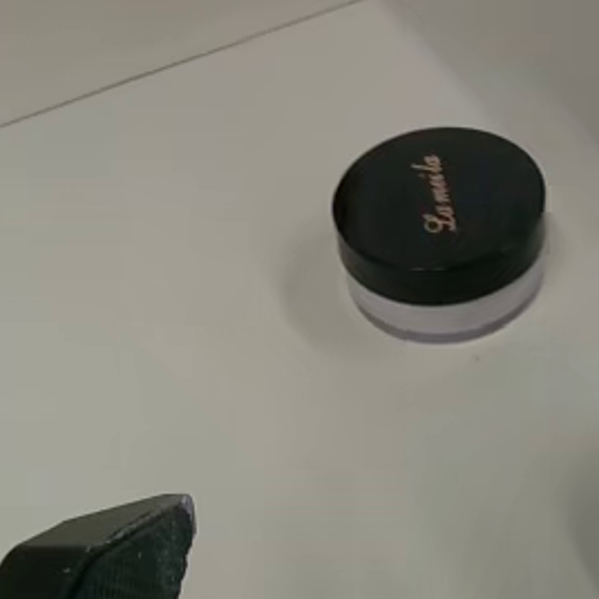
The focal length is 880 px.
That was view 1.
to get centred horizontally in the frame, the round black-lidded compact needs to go left.
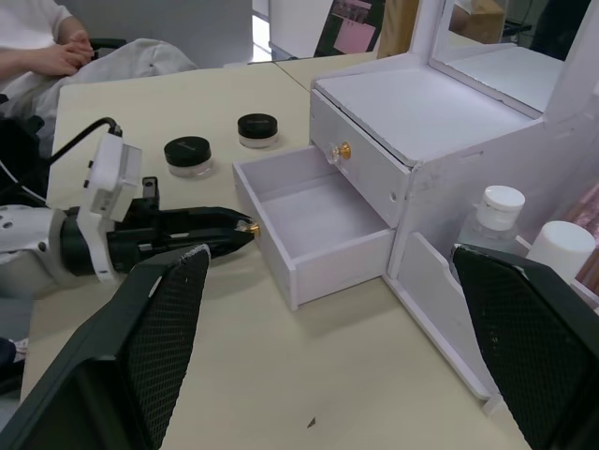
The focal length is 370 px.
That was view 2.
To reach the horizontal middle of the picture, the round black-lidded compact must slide right.
